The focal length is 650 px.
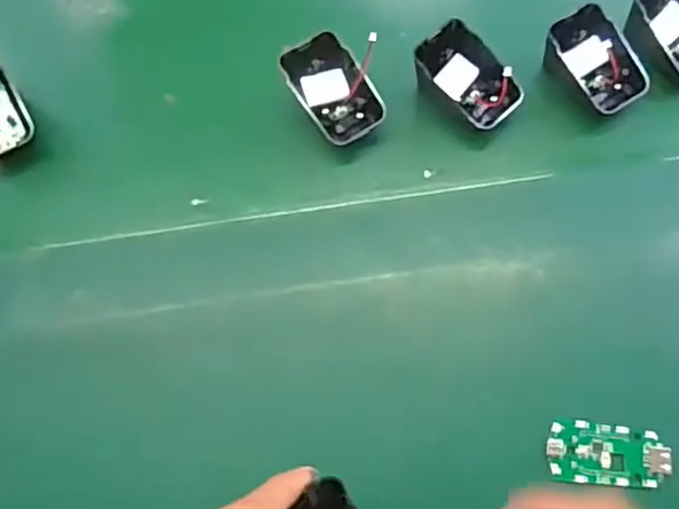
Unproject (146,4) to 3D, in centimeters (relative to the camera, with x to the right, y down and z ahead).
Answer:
(-18.5, -24.1, 63.8)

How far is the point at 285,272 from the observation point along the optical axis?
40.7 cm

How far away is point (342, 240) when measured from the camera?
41.7cm

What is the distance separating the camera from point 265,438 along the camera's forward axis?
0.41m

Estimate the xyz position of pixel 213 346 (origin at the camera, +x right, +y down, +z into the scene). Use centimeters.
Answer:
(-7.5, 5.6, 40.4)

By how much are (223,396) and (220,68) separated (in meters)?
0.39

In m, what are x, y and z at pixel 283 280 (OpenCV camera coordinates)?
(-0.034, 0.016, 0.406)

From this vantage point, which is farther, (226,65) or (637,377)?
(226,65)

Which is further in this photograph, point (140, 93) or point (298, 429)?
point (140, 93)

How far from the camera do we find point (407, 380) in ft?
1.41

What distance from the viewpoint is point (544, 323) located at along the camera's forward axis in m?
0.41

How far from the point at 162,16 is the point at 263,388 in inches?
16.22

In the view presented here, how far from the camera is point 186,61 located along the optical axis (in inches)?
26.08

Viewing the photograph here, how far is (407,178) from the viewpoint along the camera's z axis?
16.32 inches

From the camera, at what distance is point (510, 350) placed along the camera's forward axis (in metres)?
0.42

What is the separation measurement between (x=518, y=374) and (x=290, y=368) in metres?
0.15

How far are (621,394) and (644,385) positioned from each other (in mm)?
15

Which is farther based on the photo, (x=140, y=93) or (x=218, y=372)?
(x=140, y=93)

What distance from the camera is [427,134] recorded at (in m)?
0.43

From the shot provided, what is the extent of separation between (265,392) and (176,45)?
1.314ft

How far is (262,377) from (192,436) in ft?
0.17
